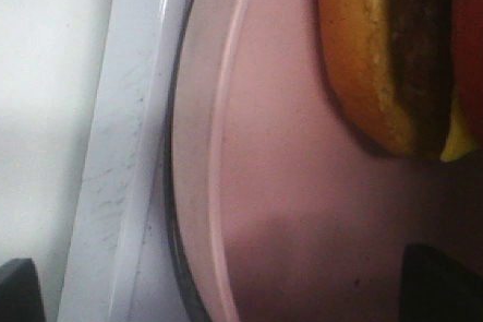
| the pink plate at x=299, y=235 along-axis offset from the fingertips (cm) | 7 |
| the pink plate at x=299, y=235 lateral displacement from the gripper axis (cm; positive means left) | -3 |
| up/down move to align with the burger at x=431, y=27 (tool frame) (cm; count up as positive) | +5 |
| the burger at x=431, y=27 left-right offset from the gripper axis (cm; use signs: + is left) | -6 |
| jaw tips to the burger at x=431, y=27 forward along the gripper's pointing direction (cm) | 4 |
